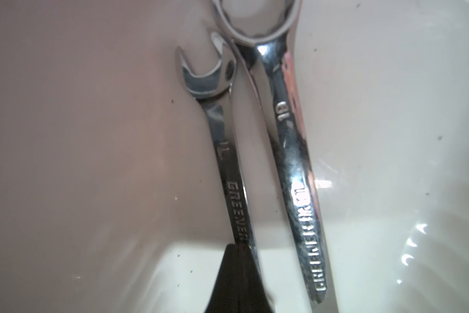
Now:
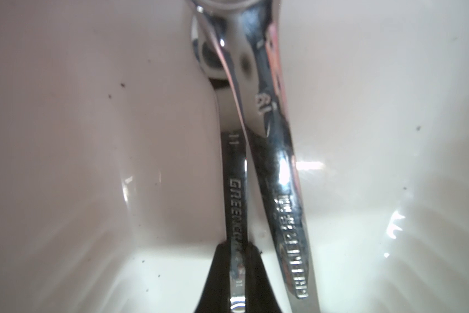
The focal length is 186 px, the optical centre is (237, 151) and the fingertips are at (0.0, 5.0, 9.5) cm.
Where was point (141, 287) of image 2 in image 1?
[173, 282]
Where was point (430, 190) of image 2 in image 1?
[452, 195]
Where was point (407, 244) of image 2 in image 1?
[428, 248]
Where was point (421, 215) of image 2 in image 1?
[443, 220]
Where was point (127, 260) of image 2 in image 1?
[165, 252]
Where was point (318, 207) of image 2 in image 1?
[334, 214]
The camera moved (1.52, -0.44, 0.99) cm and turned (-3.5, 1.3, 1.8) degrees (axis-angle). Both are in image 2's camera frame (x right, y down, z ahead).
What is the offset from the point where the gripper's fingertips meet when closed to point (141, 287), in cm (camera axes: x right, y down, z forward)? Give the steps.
Same point in image 1: (173, 282)
Lens distortion: small
Without the rotation = (173, 282) rotated by (3.5, -1.3, -1.8) degrees = (175, 269)
Parallax in x = 175 − 141 = 34 px
Pixels from centre = 175 − 237 = -62 px
Depth = (focal length × move right − pixels from centre × move ahead) ÷ parallax = (186 × 1.52 − (-62) × 0.99) ÷ 34 = (282.72 − (-61.38)) ÷ 34 = 344.1 ÷ 34 = 10.1 cm
Right of the camera ≈ -5.2 cm
Down from the camera ≈ 6.9 cm
From the fingertips = (right, down, depth) − fingertips = (-5.2, 6.9, 10.1) − (0.0, 5.0, 9.5) = (-5.2, 1.9, 0.6) cm
If I closed now, would that point be between the fingertips? no
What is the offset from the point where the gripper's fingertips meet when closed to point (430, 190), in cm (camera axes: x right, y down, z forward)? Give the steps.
Same point in image 1: (452, 195)
Lens distortion: small
Without the rotation = (452, 195) rotated by (3.5, -1.3, -1.8) degrees = (441, 176)
Parallax in y = 176 − 190 = -14 px
Pixels from centre = 176 − 151 = 25 px
Depth = (focal length × move down − pixels from centre × move ahead) ÷ parallax = (186 × (-0.44) − 25 × 0.99) ÷ (-14) = (-81.84 − 24.75) ÷ (-14) = -106.59 ÷ (-14) = 7.6 cm
Right of the camera = (x − centre x) × depth ÷ focal length = (430 − 237) × 7.6 ÷ 186 = 7.9 cm
Down from the camera = (y − centre y) × depth ÷ focal length = (190 − 151) × 7.6 ÷ 186 = 1.6 cm
From the fingertips = (right, down, depth) − fingertips = (7.9, 1.6, 7.6) − (0.0, 5.0, 9.5) = (7.9, -3.4, -1.9) cm
If I closed now, would that point be between the fingertips? no
